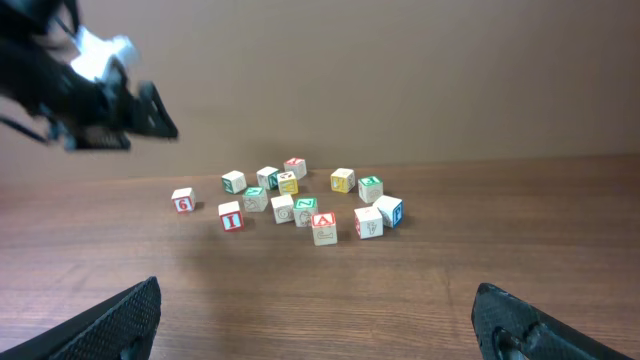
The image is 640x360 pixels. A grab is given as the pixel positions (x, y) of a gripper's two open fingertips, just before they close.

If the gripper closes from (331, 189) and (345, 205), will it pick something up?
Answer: No

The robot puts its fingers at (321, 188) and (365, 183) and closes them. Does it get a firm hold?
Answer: Yes

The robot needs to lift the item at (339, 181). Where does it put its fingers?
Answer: [[326, 186], [360, 183]]

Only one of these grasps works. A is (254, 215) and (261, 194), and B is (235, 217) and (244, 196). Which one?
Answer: A

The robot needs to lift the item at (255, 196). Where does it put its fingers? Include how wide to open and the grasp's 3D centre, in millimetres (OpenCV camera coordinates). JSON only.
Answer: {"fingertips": [[239, 210], [273, 199]], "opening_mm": 58, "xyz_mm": [-97, 42, 526]}

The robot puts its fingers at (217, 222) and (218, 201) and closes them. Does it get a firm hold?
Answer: No

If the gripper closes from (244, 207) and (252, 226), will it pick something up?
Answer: No

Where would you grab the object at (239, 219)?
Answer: [[215, 226], [248, 217]]

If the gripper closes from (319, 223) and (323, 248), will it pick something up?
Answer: Yes

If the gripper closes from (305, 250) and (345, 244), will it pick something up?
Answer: No

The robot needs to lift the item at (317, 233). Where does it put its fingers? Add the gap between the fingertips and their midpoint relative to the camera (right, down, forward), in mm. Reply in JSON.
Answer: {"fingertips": [[306, 236], [344, 232]], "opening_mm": 51, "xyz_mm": [11, 73, 431]}

